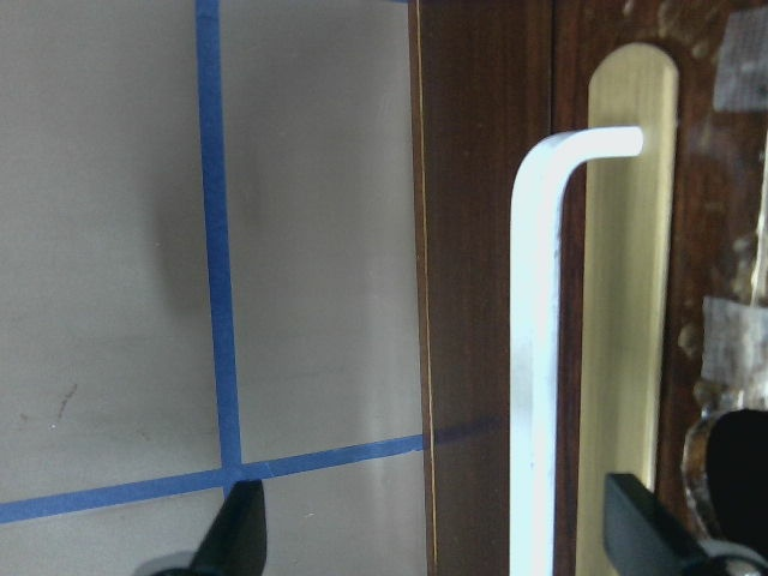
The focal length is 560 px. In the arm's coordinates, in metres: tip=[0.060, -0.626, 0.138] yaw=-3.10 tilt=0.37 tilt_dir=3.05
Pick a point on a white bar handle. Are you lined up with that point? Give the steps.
White bar handle: pixel (535, 360)
Spot straight below the gripper: (314, 360)
Gap right in the image ~ 0.024 m
Gap up in the image ~ 0.040 m
Image right, in the arm's axes = (cos(yaw), sin(yaw)) = (cos(-3.10), sin(-3.10)) = (-0.999, -0.042)
Image up, in the arm's axes = (-sin(yaw), cos(yaw)) = (0.042, -0.999)
Move = gap right * image right + gap up * image up = 0.024 * (-0.999, -0.042) + 0.040 * (0.042, -0.999) = (-0.022, -0.041) m
Target = tip + move = (0.060, -0.626) + (-0.022, -0.041) = (0.038, -0.667) m
Distance to move = sqrt((-0.022)**2 + (-0.041)**2) = 0.047 m
Lined up (within 0.02 m)? 0.047 >= 0.02, so no
